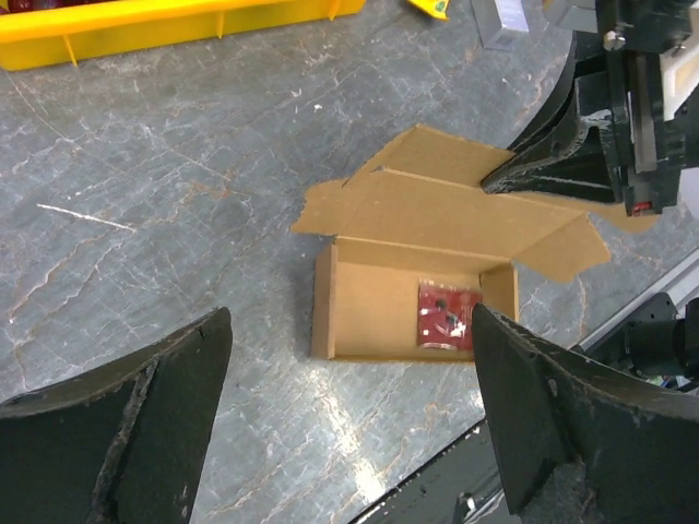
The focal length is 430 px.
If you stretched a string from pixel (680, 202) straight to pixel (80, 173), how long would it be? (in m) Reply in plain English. Roughly 0.763 metres in a straight line.
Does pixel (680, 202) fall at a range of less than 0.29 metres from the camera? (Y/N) N
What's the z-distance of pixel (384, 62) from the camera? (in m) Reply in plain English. About 0.477 metres from the camera.
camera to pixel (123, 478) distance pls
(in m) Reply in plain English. I'd say 0.080 metres.
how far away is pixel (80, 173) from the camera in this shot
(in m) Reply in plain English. I'd estimate 0.334 metres.
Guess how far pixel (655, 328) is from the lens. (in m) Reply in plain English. It's about 0.477 metres away.
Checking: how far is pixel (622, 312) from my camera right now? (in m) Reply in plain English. 0.528 metres from the camera.
